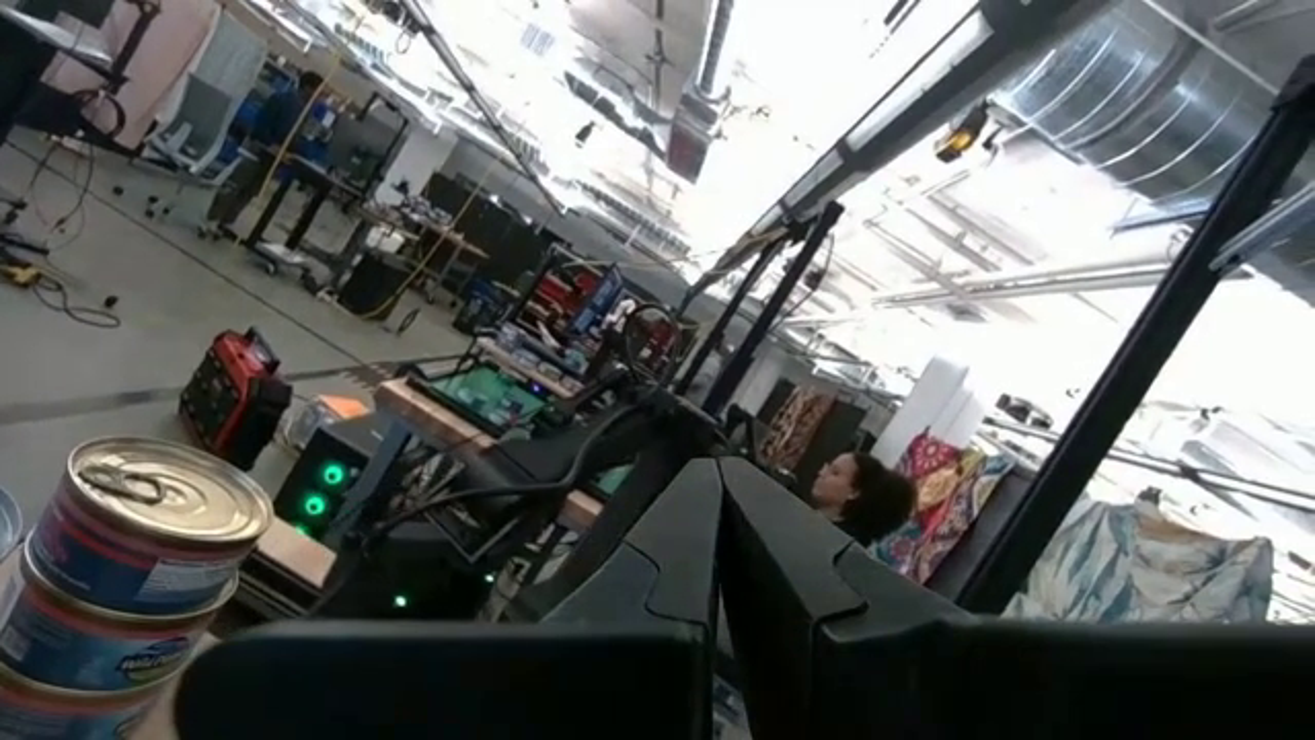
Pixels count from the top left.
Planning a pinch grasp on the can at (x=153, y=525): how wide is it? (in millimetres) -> 84
